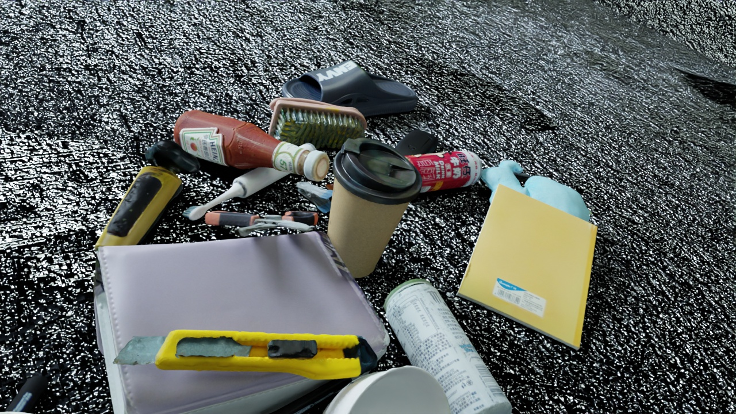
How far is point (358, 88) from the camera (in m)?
0.853
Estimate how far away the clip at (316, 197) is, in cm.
66.7
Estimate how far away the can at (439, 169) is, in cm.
75.4
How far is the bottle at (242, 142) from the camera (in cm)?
63.2
